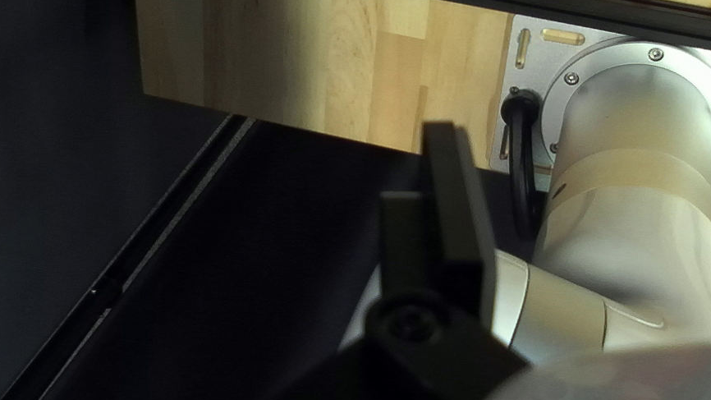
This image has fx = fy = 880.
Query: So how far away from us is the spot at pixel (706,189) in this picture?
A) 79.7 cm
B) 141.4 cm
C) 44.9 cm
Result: C) 44.9 cm
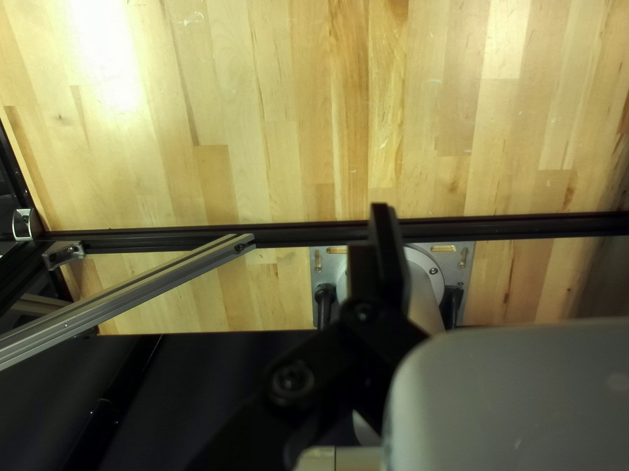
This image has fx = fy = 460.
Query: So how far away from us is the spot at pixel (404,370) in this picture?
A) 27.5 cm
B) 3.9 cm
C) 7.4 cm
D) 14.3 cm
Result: C) 7.4 cm
